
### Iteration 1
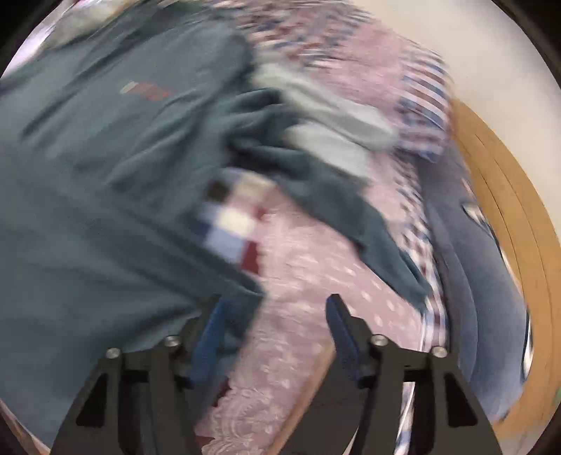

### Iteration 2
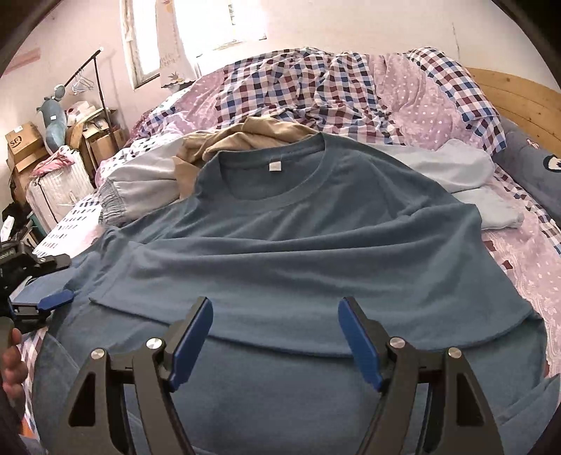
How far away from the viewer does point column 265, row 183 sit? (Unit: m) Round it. 0.28 metres.
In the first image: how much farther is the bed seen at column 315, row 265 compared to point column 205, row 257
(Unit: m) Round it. 0.05 metres.
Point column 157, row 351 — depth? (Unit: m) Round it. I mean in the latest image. 0.07 metres.
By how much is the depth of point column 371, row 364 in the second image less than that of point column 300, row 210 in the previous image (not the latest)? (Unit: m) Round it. 0.15 metres.
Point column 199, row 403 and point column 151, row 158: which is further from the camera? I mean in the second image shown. Point column 151, row 158.
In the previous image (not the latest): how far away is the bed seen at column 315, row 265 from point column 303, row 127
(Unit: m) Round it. 0.21 metres.
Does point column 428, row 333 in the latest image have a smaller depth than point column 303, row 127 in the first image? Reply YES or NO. YES.
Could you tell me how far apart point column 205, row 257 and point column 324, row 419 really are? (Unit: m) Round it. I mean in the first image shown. 0.16 metres.
